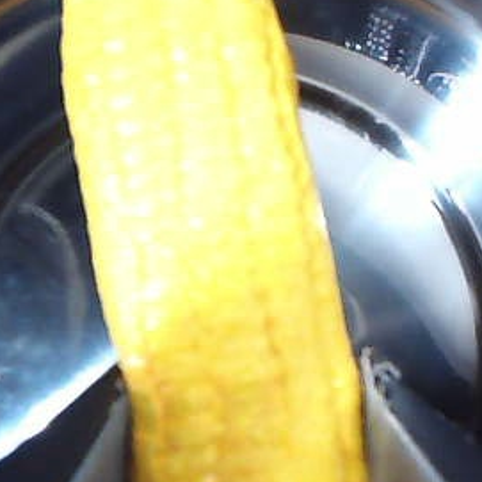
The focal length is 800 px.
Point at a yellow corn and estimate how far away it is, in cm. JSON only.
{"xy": [216, 274], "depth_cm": 11.0}
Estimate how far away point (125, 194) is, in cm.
11.2
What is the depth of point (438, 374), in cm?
20.0
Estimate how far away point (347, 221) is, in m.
0.20
